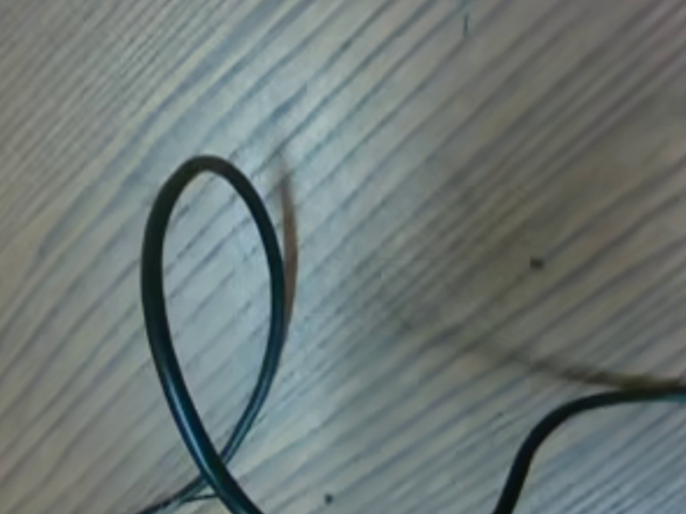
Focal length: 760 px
I want to know how far the spot at pixel 573,298 is from the camera. (in cm)
It's about 27.3 cm away.
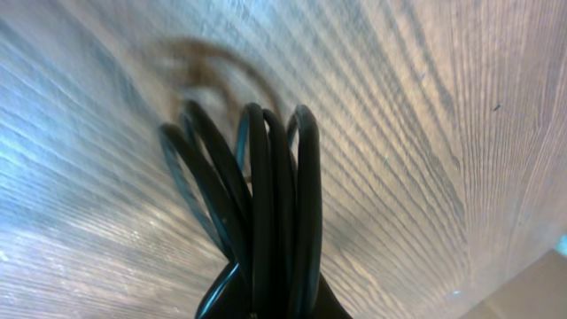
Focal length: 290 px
I want to know how far the spot at pixel 119,127 is from the camera. (in cm)
It's about 10.6 cm away.
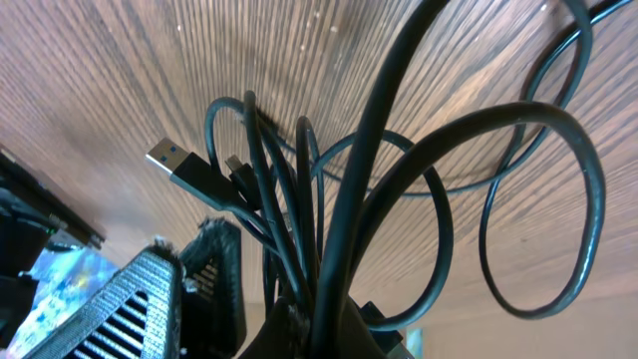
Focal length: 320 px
I want to know how far the spot at pixel 527,97 is from the camera. (in cm)
It's about 16.9 cm away.
